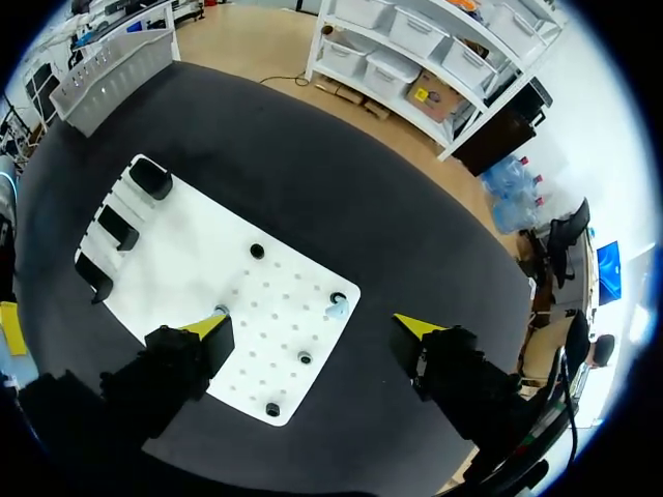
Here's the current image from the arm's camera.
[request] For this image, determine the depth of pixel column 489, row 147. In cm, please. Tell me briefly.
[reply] Depth: 111.1 cm.
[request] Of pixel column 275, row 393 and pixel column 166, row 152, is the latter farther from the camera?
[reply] yep
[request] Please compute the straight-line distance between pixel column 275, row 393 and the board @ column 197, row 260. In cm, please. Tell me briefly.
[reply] Close to 13.7 cm.
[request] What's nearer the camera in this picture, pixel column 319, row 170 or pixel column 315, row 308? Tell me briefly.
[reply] Closer: pixel column 315, row 308
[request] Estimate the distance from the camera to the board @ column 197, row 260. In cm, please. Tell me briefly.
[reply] 17.2 cm from the camera.
